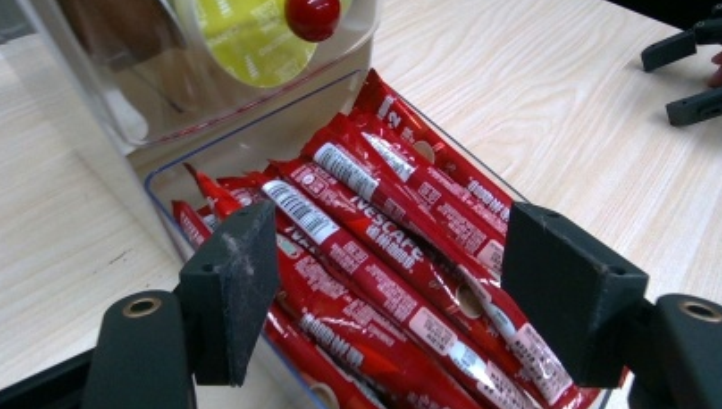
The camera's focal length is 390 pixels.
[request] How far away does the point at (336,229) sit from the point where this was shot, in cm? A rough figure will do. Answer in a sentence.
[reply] Measured from the camera, the point at (336,229) is 16 cm away.
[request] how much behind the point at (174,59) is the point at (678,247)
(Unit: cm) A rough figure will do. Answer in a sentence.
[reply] The depth gap between the point at (174,59) and the farther point at (678,247) is 13 cm.
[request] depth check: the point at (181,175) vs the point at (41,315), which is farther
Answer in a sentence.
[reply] In this photo, of the point at (181,175) and the point at (41,315), the more distant one is the point at (41,315).
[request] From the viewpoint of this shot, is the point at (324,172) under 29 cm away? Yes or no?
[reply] yes
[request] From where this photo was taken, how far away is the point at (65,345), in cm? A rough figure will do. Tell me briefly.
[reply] The point at (65,345) sits 18 cm from the camera.
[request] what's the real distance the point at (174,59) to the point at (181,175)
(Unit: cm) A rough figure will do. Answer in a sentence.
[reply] The 3D distance between the point at (174,59) and the point at (181,175) comes to 5 cm.
